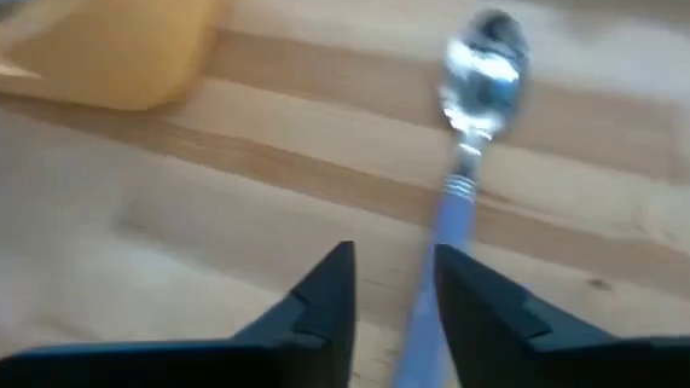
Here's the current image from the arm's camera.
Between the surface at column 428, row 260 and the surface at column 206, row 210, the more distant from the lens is the surface at column 206, row 210.
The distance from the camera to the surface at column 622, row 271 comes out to 15.2 centimetres.
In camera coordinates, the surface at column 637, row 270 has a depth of 15.2 centimetres.
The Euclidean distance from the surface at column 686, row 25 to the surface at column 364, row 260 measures 18.3 centimetres.
